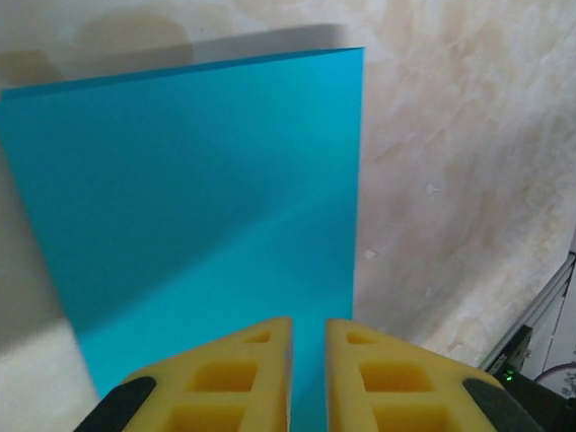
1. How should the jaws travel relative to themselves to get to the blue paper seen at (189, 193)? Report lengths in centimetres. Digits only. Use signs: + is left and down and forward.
3.0, -2.8, 2.0
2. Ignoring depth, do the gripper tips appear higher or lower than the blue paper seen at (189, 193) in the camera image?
lower
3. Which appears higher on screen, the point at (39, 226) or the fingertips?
the point at (39, 226)
